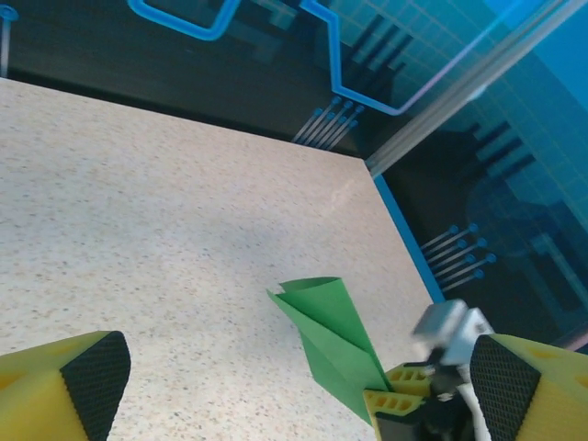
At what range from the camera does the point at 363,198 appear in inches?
32.66

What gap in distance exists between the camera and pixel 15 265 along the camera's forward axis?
0.357 metres

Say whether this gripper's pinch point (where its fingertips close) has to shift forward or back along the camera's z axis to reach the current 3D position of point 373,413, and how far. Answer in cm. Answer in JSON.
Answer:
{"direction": "forward", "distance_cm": 17.3}

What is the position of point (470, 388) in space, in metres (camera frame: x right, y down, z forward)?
(0.103, 0.098, 0.205)

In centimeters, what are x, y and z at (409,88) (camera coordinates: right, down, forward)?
(24.9, -28.3, 76.8)

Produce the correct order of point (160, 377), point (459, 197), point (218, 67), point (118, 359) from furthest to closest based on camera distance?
point (459, 197) → point (218, 67) → point (160, 377) → point (118, 359)

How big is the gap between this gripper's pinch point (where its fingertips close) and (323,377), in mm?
287

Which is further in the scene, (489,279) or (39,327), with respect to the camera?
(489,279)

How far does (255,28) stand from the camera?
0.535 m

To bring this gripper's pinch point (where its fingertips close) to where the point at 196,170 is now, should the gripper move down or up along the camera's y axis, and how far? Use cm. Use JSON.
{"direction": "up", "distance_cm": 11.3}

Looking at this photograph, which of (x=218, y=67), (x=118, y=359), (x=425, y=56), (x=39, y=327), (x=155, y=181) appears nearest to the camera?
(x=118, y=359)

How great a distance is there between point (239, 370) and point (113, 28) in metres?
0.472

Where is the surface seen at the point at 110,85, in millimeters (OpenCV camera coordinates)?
(-277, -203, 537)

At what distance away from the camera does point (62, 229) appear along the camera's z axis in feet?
1.319

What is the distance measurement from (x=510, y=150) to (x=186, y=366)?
731mm

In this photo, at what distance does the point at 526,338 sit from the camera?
2.295 feet

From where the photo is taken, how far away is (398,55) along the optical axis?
675 mm

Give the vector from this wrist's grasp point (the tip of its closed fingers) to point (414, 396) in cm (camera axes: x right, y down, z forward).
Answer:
(8.7, 9.5, 16.7)

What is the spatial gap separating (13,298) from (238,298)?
9.72 inches

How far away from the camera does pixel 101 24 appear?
1.510ft

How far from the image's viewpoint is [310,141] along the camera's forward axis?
814mm

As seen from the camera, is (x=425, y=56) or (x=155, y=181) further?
(x=425, y=56)

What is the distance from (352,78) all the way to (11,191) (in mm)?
575

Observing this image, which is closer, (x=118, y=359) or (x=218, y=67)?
(x=118, y=359)

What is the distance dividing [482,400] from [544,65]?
0.830 metres

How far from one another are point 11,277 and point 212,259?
22.3 cm

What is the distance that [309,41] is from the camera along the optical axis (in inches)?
23.16
